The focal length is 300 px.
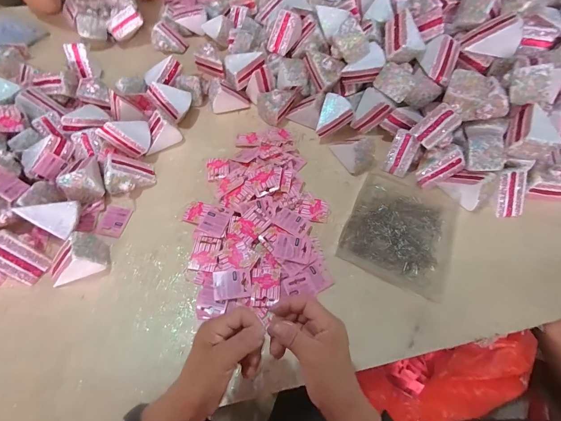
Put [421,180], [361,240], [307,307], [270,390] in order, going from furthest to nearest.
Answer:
[421,180]
[361,240]
[270,390]
[307,307]

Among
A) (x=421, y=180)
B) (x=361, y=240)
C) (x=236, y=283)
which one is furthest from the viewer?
(x=421, y=180)

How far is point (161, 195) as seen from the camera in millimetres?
586

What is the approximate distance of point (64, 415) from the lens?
0.413 metres

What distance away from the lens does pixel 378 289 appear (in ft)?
1.691

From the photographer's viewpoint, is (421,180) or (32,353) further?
(421,180)

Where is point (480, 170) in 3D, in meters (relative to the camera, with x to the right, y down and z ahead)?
(0.379, -0.076, 0.585)

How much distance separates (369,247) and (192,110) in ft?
1.655

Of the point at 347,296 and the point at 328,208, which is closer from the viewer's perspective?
the point at 347,296

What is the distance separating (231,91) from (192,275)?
43.1cm

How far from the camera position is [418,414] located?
47.2 cm

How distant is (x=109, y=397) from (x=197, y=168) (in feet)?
1.354

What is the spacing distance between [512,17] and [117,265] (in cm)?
84.0

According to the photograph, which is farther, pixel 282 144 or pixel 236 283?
pixel 282 144

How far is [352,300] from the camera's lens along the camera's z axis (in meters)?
0.510

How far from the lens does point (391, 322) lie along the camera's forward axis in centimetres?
49.6

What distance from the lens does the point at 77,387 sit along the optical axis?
1.403 ft

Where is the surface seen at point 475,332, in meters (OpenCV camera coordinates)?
(0.315, 0.197, 0.504)

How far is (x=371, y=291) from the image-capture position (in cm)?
51.4

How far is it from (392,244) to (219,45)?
0.687m

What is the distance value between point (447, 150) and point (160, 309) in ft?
1.962

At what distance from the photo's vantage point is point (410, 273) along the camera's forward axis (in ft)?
1.739

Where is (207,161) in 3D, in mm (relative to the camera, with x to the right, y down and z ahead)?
(-156, -105, 632)
